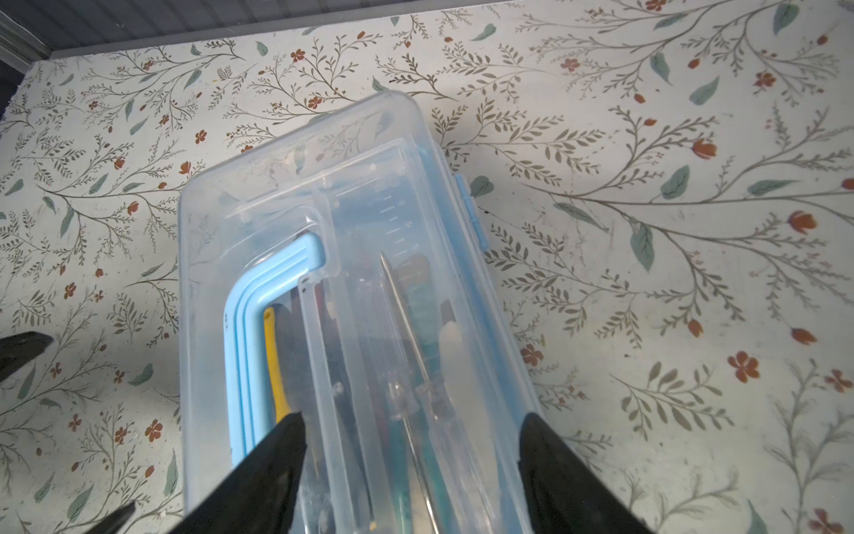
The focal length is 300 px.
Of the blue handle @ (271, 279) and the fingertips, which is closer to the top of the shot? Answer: The blue handle @ (271, 279) is nearer the top of the shot than the fingertips.
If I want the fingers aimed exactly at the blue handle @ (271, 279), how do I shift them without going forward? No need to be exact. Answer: The offset is 6cm to the left and 2cm up.
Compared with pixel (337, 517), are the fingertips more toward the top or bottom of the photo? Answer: The fingertips are nearer the top of the photo than pixel (337, 517).
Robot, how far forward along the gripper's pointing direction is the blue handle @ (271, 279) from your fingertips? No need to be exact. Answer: 6cm forward.
